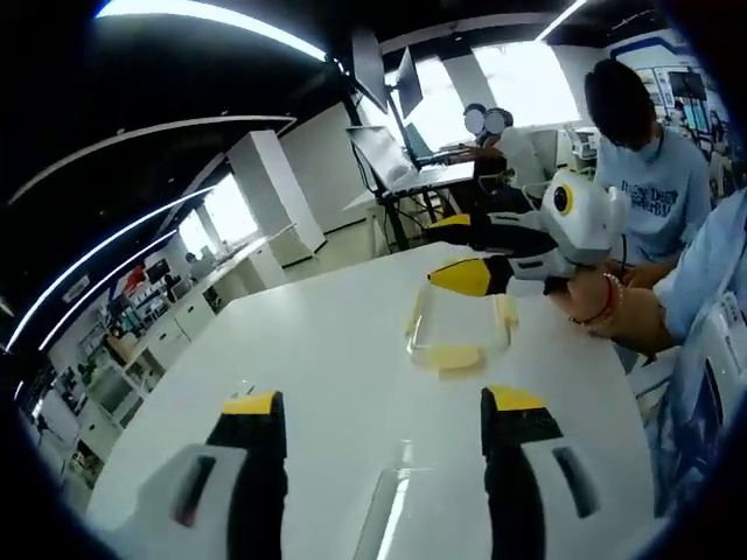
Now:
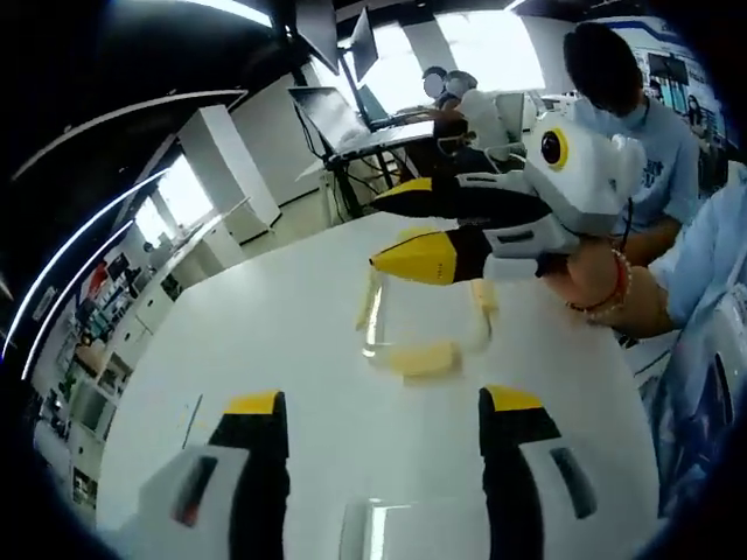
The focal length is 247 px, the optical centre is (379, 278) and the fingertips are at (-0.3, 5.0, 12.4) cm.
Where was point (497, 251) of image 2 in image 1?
[518, 274]
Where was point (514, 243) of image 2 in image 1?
[529, 268]
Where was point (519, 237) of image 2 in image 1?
[533, 264]
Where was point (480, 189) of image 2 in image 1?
[506, 226]
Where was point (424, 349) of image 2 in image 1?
[456, 351]
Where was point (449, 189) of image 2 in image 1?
[484, 224]
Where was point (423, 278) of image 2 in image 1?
[463, 290]
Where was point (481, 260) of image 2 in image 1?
[505, 280]
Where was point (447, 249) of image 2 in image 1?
[483, 271]
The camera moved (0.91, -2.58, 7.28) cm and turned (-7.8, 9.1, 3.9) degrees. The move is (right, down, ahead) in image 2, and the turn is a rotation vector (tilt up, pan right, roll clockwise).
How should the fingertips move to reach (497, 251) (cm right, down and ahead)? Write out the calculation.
Match in image 1: (518, 274)
Lens distortion: too large to triangulate
Estimated depth ~ 13.6 cm
Right of the camera ~ 7.1 cm
Down from the camera ~ -1.6 cm
From the fingertips = (right, down, depth) - fingertips = (7.1, -1.6, 13.6) - (-0.3, 5.0, 12.4) = (7.4, -6.6, 1.2) cm
Between the fingers? no
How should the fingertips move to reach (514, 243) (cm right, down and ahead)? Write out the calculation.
Match in image 1: (529, 268)
Lens distortion: too large to triangulate
Estimated depth ~ 13.6 cm
Right of the camera ~ 8.3 cm
Down from the camera ~ -2.2 cm
From the fingertips = (right, down, depth) - fingertips = (8.3, -2.2, 13.6) - (-0.3, 5.0, 12.4) = (8.6, -7.2, 1.2) cm
Between the fingers? no
